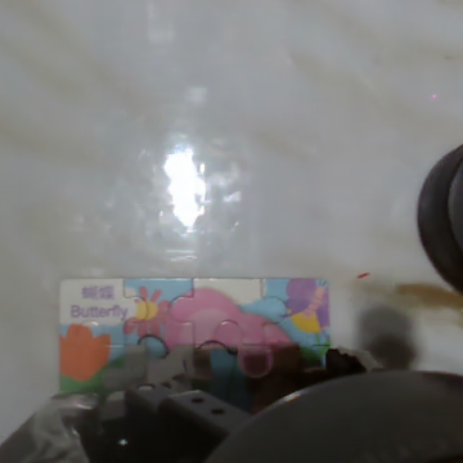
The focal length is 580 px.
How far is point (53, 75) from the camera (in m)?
0.27
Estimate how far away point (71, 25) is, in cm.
27.3
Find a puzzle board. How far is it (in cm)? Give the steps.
Location: (135, 322)
Endpoints: (59, 341), (329, 344)
Size in the image = √((329 - 59)² + (344 - 341)²) = 270 px
True size ≈ 12.0 cm
Distance from the camera = focal length · true size / size in the image = 580 · 12.0 / 270 = 25.8 cm
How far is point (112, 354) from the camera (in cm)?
26.0
